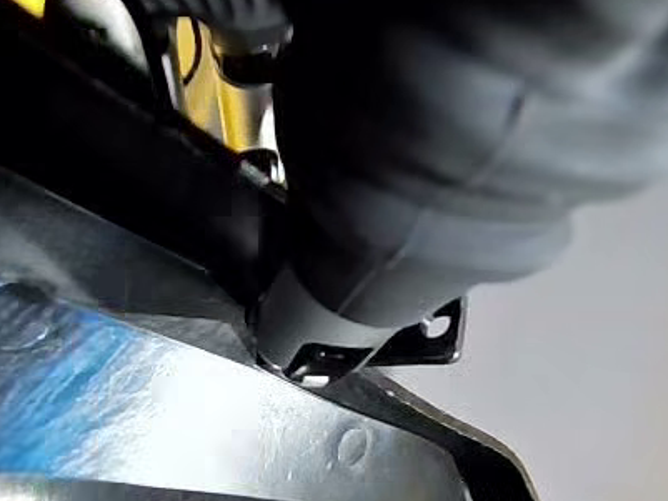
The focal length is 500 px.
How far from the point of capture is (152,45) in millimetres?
96

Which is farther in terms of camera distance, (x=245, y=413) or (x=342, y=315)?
(x=245, y=413)

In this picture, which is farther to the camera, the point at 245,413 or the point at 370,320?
the point at 245,413

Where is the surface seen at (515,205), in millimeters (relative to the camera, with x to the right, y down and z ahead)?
(22, -5, 62)

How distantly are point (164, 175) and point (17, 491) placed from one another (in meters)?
0.062

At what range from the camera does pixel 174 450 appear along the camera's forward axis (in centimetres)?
10.2

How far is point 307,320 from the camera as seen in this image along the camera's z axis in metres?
0.093

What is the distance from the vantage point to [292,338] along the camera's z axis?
0.101 m

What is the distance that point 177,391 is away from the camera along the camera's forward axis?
106 millimetres

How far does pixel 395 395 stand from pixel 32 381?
0.092 metres

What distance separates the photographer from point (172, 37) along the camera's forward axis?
0.099 meters

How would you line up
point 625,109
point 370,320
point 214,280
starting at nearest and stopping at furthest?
1. point 625,109
2. point 370,320
3. point 214,280

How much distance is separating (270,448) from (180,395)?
2.8 centimetres

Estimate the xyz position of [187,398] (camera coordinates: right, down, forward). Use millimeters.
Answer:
(-32, 32, 107)

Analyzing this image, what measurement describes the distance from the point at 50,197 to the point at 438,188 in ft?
0.249

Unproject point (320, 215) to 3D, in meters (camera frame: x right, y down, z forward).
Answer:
(-0.002, -0.005, 0.074)

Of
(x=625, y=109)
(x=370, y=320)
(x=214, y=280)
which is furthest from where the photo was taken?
(x=214, y=280)

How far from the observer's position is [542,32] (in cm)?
4.8

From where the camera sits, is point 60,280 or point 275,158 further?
point 275,158

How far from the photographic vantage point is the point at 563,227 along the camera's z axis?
0.067 metres

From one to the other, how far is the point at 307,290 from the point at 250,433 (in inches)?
1.94

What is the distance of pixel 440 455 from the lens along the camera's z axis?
0.165m

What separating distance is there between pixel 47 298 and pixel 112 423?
2.7 cm
